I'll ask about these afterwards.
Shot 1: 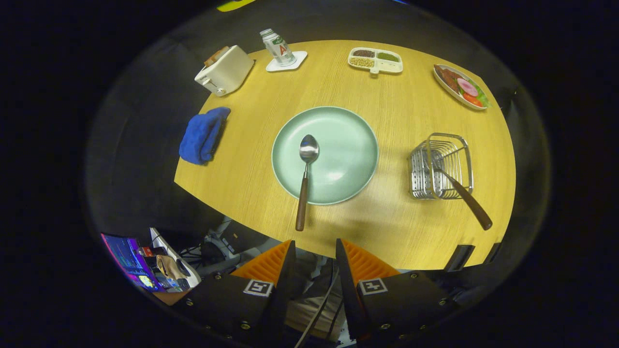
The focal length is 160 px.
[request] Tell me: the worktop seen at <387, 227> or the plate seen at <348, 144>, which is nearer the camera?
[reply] The worktop
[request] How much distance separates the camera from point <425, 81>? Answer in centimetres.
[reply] 26.4 centimetres
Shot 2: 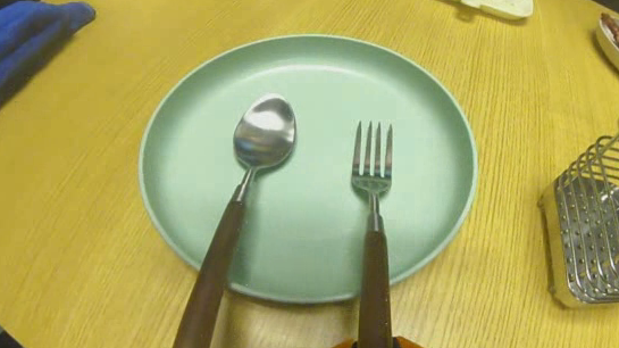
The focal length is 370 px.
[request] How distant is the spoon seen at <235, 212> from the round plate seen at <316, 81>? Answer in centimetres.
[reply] 14.2 centimetres
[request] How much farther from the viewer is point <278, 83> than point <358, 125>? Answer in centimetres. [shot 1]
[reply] 10.5 centimetres
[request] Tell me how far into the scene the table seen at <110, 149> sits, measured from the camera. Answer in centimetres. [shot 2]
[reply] 24.8 centimetres
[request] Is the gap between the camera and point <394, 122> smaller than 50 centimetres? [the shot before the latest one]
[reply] Yes
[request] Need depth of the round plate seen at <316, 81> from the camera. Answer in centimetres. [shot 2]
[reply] 27.3 centimetres
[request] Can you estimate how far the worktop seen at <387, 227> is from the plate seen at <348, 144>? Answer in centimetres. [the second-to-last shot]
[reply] 19.1 centimetres
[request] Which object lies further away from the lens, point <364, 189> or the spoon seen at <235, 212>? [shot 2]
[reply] Point <364, 189>
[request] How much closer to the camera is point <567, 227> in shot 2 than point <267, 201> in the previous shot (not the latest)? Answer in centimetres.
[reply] 15.0 centimetres
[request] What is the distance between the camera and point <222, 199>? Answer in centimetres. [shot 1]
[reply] 36.8 centimetres
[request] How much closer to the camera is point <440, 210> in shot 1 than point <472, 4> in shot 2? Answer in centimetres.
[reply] 12.5 centimetres
